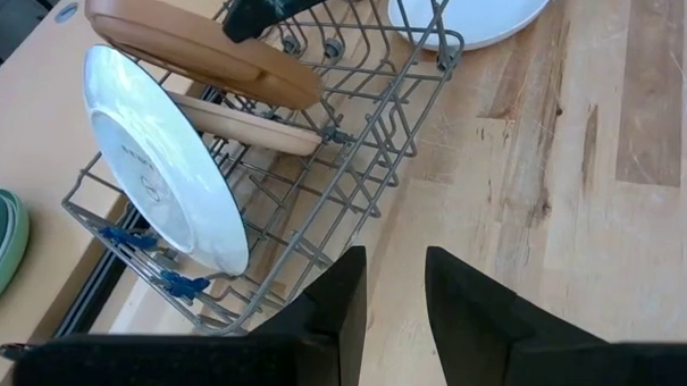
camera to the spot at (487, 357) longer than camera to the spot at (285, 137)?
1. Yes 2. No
2
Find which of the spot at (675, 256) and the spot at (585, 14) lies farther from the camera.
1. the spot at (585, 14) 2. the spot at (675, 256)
1
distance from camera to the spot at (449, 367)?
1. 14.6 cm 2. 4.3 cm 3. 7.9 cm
3
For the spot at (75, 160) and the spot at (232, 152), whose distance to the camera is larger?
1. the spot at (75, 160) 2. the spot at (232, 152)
1
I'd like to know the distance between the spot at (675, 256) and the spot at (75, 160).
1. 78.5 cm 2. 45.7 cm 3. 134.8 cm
1
